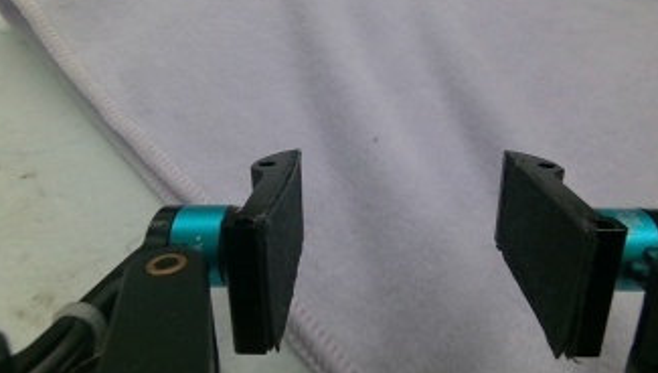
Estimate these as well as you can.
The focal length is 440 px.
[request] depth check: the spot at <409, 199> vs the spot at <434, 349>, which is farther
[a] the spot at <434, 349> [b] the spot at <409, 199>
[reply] [b] the spot at <409, 199>
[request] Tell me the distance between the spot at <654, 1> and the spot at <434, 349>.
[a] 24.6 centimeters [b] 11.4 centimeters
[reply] [a] 24.6 centimeters
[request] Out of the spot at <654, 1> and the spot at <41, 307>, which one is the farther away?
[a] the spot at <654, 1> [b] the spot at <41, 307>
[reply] [a] the spot at <654, 1>
